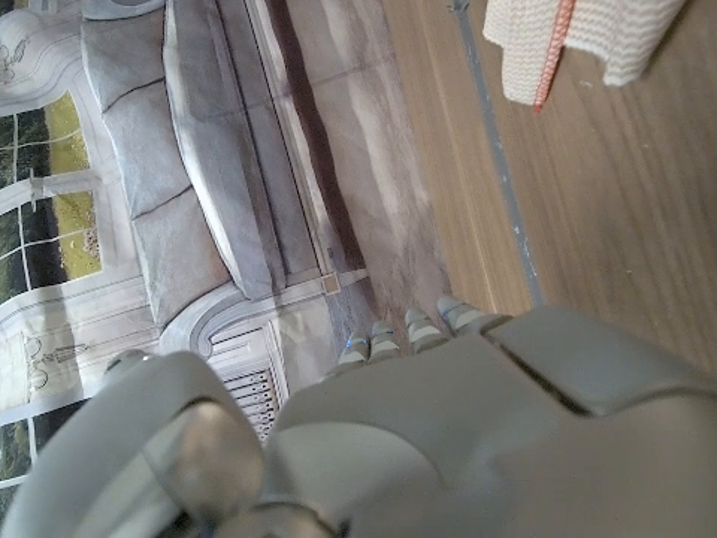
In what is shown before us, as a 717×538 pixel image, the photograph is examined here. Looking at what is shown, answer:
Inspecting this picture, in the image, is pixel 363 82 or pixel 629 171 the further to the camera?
pixel 363 82

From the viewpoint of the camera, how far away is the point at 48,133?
0.58m

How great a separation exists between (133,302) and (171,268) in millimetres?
88

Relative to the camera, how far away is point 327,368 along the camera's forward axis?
49.0 cm

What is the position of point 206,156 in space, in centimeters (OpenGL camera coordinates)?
(-24.9, 16.9, -52.2)

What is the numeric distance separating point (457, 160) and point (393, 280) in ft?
0.64

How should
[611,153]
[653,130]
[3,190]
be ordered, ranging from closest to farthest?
[653,130] → [611,153] → [3,190]

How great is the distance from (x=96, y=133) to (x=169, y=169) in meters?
0.19

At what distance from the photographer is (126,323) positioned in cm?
53.4

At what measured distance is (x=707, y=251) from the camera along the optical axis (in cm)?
13.1

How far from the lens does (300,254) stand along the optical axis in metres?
0.51

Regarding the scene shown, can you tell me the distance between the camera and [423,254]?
52.7cm

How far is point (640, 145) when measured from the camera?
149 mm

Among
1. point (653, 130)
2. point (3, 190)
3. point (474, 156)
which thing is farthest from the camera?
point (3, 190)

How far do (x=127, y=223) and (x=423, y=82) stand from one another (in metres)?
0.53

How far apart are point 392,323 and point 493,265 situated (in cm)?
20.7

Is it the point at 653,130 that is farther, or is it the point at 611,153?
the point at 611,153

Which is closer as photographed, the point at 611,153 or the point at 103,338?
the point at 611,153

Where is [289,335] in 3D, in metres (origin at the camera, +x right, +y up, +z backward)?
(-0.107, -0.093, -0.491)

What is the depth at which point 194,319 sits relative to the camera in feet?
1.72

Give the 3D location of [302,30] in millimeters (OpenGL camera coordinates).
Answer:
(-99, 375, -572)

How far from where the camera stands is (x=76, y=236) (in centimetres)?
53.9

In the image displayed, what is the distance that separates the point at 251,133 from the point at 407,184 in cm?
26.6
